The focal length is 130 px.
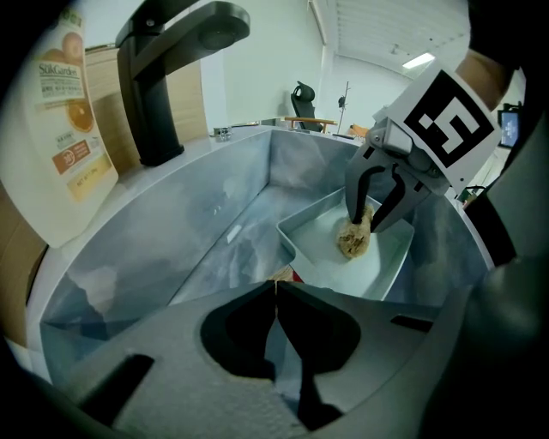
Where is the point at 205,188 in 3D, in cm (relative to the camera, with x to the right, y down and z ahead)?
(-8.2, -3.5, 14.5)

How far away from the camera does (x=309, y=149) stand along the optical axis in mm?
246

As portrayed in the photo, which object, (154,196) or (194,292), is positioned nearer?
(154,196)

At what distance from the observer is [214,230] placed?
0.611 ft

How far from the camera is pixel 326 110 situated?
2774 mm

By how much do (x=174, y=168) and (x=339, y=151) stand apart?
26.8 cm

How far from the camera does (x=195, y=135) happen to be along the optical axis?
22.0 cm

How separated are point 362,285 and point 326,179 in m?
0.22

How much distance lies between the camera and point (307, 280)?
0.407ft

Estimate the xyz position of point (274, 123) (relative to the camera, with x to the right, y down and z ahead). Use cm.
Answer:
(1.5, -90.1, 109.3)

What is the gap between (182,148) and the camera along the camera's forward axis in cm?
13.5

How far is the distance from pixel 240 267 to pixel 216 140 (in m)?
0.20

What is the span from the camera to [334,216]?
0.24 meters

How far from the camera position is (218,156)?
0.476 ft

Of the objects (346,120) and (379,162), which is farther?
(346,120)

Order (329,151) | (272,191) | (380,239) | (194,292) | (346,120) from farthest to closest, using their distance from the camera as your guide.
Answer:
(346,120) → (272,191) → (329,151) → (380,239) → (194,292)

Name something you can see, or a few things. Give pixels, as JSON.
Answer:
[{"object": "black faucet", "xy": [171, 59]}, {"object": "soap bottle", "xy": [67, 112]}]

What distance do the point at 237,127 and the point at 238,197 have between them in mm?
196
